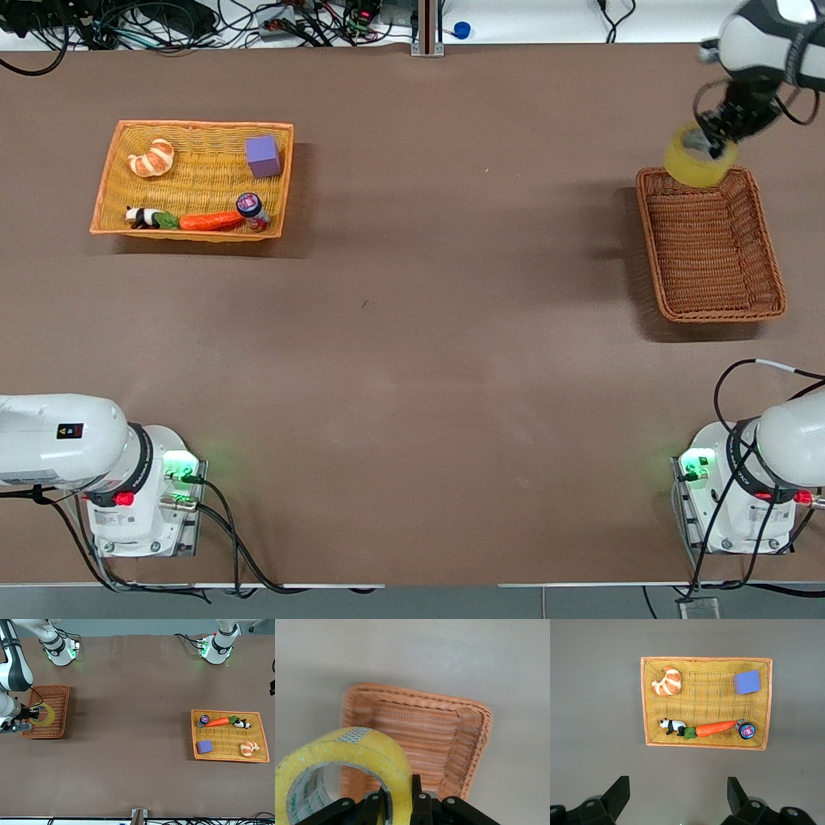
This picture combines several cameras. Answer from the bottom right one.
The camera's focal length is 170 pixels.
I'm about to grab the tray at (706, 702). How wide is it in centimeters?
About 27.8 centimetres.

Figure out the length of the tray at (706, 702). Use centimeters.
About 39.7 centimetres.

